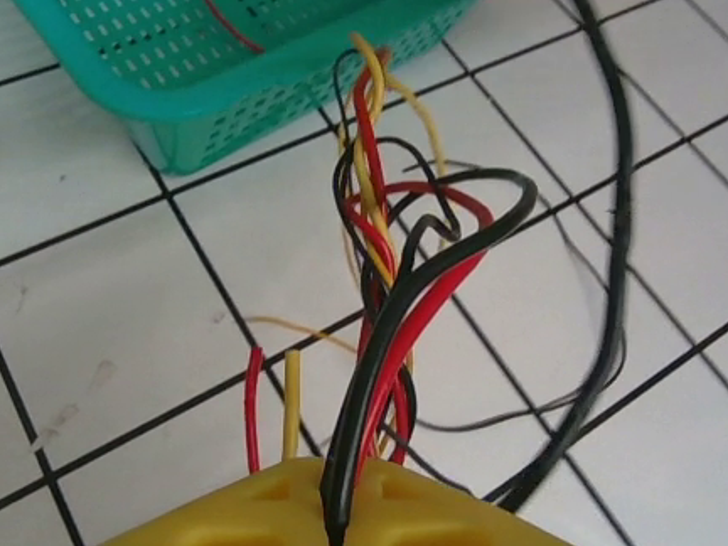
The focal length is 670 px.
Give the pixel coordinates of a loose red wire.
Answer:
(223, 21)

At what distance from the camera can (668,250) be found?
1.249 feet

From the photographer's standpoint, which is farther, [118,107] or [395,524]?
[118,107]

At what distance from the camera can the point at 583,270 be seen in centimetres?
36.2

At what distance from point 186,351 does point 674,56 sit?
14.77 inches

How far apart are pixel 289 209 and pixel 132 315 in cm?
9.4

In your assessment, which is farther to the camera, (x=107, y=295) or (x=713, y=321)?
(x=713, y=321)

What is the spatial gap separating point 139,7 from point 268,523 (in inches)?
14.46

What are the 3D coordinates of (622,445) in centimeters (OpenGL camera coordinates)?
(12.1, -8.1, -32.4)

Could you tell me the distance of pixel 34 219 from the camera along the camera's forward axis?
30.6 centimetres

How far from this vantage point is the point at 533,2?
449 millimetres

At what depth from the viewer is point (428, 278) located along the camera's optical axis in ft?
0.294

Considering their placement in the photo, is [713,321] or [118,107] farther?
[713,321]

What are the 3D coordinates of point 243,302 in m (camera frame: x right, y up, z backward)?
(-0.057, -0.014, -0.312)

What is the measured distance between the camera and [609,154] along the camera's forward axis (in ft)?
1.323

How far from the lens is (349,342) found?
315 mm

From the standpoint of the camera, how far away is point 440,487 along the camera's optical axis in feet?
0.272

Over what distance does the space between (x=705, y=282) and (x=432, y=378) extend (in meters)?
0.172
